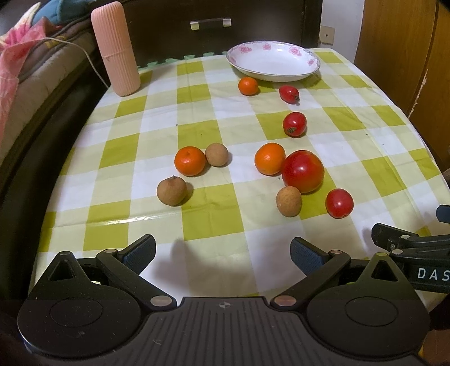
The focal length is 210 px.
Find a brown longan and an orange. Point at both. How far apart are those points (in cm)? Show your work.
Brown longan: pixel (288, 201), depth ≈ 18.4 cm
Orange: pixel (269, 158), depth ≈ 20.9 cm
Offset in the image plane ≈ 4.4 cm
Depth offset = 20.9 - 18.4 = 2.5 cm
Distance = sqrt(offset in the image plane^2 + depth offset^2) = sqrt(4.4^2 + 2.5^2) = 5.1 cm
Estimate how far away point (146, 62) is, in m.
0.426
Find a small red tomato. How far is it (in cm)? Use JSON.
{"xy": [288, 94], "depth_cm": 28.7}
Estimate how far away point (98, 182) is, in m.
0.228
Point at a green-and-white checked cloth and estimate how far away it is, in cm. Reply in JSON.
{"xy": [197, 222], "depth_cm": 19.7}
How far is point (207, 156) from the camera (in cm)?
22.5
